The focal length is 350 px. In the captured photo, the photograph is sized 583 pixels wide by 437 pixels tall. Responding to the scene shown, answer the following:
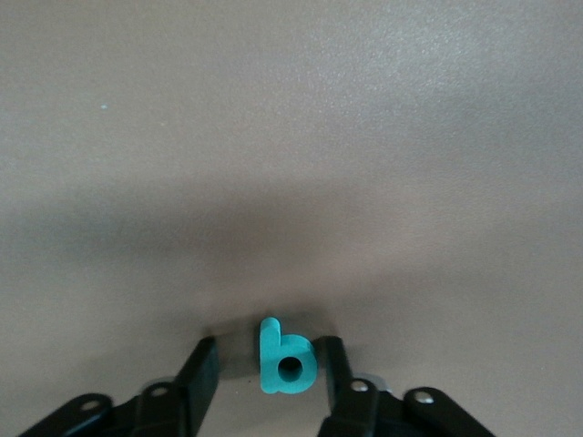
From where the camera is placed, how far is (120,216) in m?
0.138

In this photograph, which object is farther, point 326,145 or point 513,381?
point 513,381

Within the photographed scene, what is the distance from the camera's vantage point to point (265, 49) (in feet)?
0.417

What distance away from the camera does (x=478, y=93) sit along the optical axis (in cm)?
13.3

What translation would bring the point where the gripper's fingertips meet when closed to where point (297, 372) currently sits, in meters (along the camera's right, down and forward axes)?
(0.012, 0.002, -0.014)

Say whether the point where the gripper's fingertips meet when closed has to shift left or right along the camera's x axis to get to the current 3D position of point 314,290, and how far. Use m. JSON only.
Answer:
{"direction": "right", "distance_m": 0.019}

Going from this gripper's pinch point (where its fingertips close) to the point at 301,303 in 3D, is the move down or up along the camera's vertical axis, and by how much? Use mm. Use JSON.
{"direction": "up", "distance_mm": 28}

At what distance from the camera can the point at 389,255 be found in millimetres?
145

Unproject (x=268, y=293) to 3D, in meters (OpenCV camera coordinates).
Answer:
(-0.011, 0.030, 0.147)

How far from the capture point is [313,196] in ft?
0.456

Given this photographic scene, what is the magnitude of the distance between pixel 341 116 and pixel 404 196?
0.040m

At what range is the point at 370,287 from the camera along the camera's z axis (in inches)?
5.82

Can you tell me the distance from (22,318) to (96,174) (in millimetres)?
70

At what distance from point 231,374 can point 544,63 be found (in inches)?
6.96

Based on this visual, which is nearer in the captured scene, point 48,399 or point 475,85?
point 475,85

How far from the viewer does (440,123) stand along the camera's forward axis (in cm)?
13.5

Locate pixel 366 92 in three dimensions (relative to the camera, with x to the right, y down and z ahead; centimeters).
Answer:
(2.7, -4.9, 13.1)

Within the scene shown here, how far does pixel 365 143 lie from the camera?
135 millimetres

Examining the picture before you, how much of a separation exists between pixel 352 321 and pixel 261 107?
0.095 metres

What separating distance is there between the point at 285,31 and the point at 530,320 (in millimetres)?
157

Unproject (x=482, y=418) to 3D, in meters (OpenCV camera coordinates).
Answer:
(0.088, 0.092, 0.164)

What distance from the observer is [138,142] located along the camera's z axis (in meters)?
0.132

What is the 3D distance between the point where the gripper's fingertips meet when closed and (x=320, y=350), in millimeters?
25

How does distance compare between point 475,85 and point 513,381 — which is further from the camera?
point 513,381

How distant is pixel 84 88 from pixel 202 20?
50 millimetres
